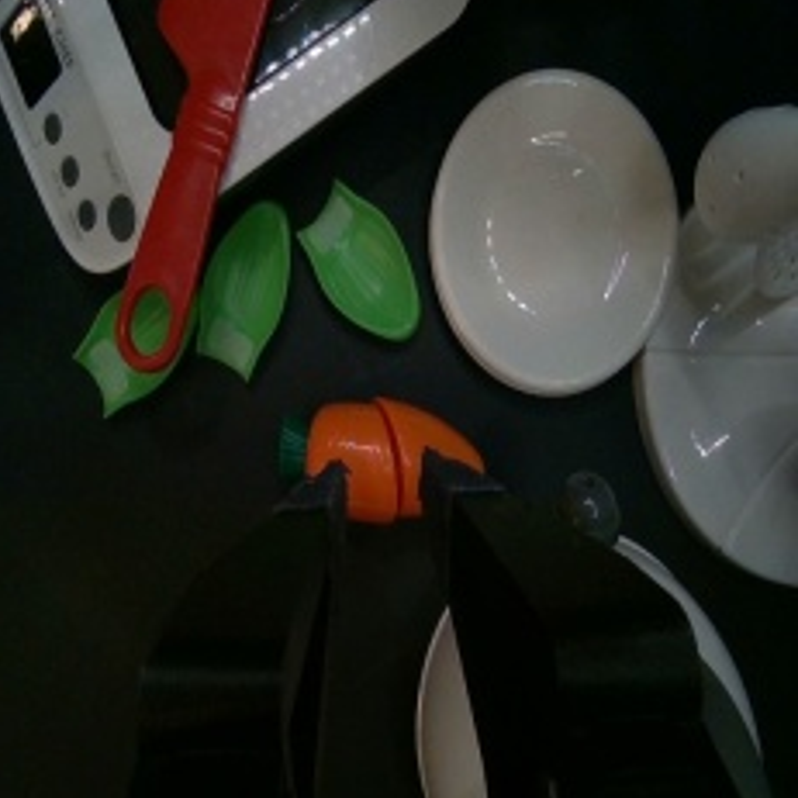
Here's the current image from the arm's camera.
1. To back away from the white plate at (554, 222), should the gripper move toward the right or left side of the image?
[a] right
[b] left
[b] left
2. Would a gripper starting at the right edge of the image have more or less risk of hitting the white plate at (554, 222) than one at the left edge?
[a] less
[b] more
[b] more
